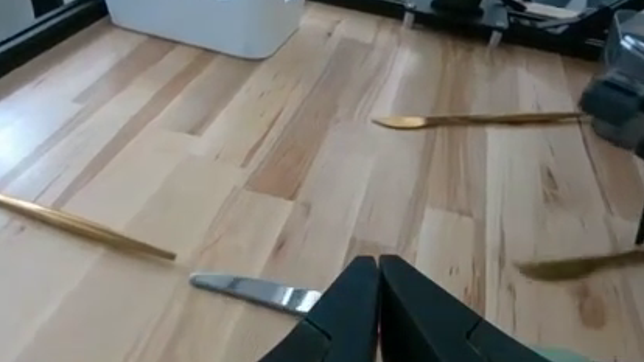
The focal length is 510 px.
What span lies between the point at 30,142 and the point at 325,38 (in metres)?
0.321

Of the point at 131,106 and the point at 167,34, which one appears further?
the point at 167,34

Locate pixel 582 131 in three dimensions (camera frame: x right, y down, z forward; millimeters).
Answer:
(247, -47, 470)

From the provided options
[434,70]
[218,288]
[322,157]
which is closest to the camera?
[218,288]

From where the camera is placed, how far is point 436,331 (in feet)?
0.230

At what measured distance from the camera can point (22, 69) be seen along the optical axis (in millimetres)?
442

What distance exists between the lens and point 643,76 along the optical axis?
0.417m

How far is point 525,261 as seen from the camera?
0.326m

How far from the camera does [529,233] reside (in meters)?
0.349

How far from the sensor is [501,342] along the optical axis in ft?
0.217

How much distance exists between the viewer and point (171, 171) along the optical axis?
0.358 m

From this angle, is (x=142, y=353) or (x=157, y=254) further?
(x=157, y=254)

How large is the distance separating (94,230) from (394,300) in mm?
267

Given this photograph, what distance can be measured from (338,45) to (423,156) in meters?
0.205

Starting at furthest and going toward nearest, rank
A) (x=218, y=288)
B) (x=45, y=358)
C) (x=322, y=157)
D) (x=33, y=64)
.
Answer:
(x=33, y=64) → (x=322, y=157) → (x=218, y=288) → (x=45, y=358)

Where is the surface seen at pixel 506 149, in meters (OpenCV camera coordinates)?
(0.158, -0.027, 0.429)

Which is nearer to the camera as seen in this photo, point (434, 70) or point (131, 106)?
point (131, 106)

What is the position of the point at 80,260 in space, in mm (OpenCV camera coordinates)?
(-138, 45, 289)

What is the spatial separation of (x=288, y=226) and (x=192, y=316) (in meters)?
0.088

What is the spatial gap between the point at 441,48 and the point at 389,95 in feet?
0.467

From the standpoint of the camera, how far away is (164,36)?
1.649ft

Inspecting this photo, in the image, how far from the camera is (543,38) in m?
0.607

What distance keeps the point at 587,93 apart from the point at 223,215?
250 millimetres
